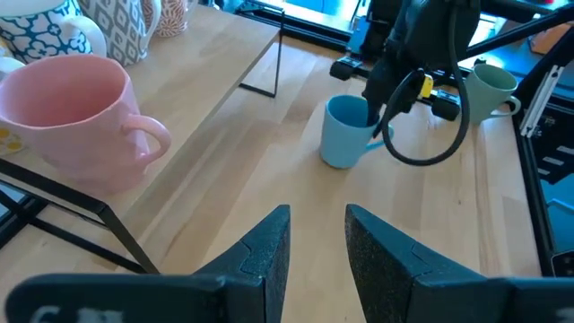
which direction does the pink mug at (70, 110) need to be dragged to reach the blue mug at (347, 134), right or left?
Right.
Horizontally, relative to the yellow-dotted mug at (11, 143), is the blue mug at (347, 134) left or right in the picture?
Right.
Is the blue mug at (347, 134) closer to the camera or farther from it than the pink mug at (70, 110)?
Farther.
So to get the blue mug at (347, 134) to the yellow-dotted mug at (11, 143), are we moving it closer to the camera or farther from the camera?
Closer.
